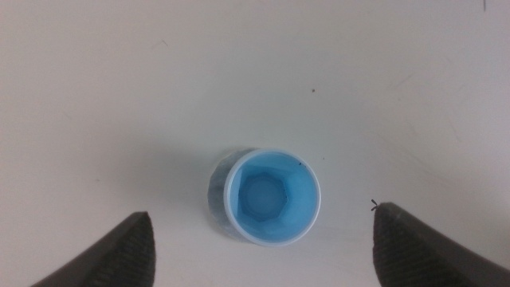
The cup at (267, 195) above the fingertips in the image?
Yes.

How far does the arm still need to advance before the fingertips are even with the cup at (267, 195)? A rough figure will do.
20 cm.

